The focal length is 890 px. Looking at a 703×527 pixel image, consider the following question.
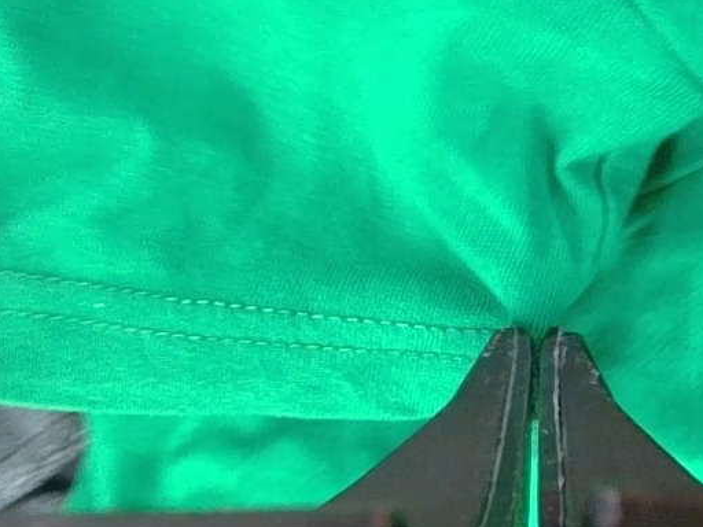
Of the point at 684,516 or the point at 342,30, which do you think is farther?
the point at 342,30

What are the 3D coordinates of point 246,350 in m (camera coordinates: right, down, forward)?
(-0.017, 0.015, 0.156)

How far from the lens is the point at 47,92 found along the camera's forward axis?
0.160 m

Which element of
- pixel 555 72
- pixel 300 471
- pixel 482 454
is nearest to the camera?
pixel 482 454

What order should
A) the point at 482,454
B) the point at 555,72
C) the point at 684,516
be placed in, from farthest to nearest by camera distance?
the point at 555,72 > the point at 482,454 > the point at 684,516

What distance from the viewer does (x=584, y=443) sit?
92 millimetres

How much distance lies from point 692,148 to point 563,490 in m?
0.076

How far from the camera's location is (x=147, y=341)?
0.522 feet

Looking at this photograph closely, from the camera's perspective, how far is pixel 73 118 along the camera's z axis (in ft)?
0.524

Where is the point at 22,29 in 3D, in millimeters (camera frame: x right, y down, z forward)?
(-53, -39, 161)

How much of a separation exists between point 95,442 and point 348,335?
0.113 metres

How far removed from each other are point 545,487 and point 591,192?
63mm

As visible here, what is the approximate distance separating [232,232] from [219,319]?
1.5 cm

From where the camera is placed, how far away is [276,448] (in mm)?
220

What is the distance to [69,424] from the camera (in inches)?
10.59

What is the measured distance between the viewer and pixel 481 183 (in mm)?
137

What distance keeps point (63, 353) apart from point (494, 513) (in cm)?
10.4

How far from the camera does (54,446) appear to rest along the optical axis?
0.266 metres

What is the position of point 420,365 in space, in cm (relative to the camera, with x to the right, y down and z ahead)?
(1.2, 1.7, 14.9)

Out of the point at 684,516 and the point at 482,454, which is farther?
the point at 482,454

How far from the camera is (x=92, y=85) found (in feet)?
0.524

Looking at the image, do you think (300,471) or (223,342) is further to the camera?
(300,471)

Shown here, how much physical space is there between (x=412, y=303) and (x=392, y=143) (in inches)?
1.05
